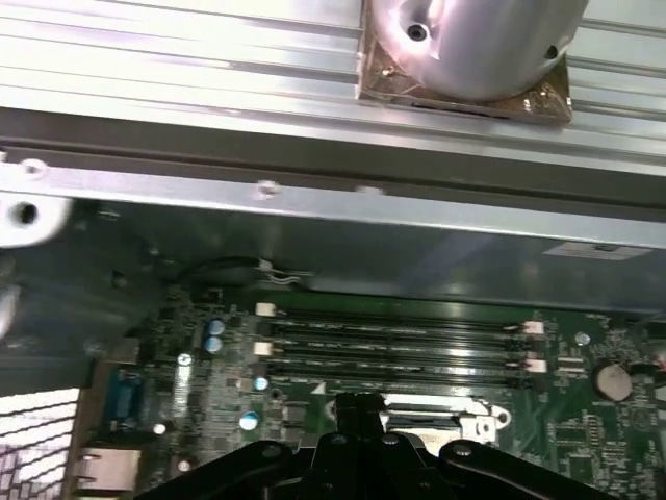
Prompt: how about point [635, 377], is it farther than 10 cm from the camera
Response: yep

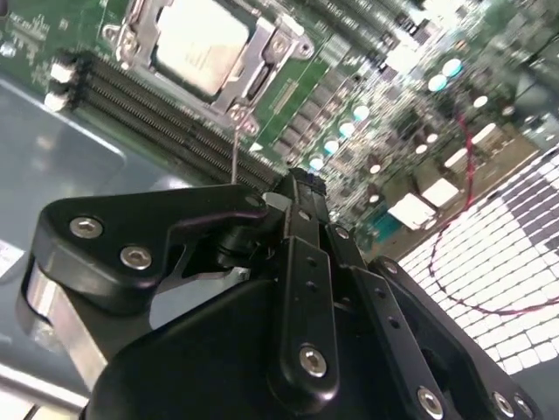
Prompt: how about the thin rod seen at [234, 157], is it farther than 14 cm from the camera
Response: yep

